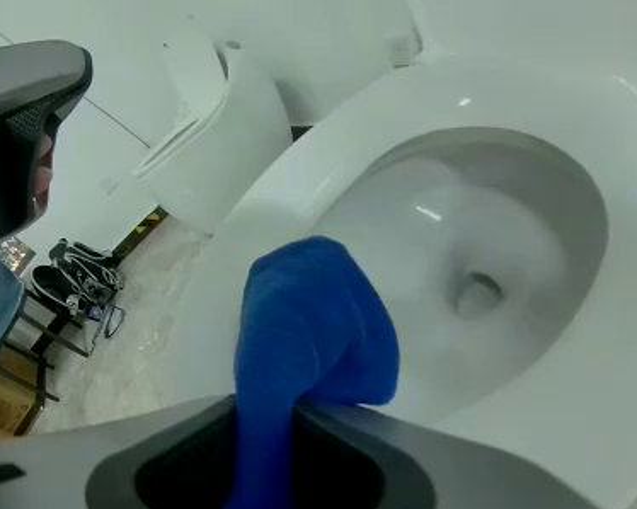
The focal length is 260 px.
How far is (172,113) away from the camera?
1243 millimetres

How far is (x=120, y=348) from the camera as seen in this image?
822mm

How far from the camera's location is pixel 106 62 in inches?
35.18

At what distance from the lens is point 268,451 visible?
0.271ft

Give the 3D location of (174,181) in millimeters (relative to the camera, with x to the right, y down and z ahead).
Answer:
(-465, -252, 748)

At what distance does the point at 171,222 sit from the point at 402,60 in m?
1.349

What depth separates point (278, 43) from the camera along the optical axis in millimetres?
862

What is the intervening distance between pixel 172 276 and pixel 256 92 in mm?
808

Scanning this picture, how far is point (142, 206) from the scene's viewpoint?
133.0cm

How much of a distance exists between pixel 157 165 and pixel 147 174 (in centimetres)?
5.2

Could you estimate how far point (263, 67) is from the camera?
2.747 feet

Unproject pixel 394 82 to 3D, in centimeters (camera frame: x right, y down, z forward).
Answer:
(9.6, -20.3, 28.0)

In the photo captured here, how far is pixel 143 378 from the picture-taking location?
0.684 m

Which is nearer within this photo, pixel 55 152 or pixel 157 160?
pixel 157 160

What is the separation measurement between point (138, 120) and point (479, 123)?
5.221 ft

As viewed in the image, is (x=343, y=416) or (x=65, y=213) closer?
(x=343, y=416)

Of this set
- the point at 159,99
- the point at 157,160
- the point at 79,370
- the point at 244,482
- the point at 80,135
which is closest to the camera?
the point at 244,482

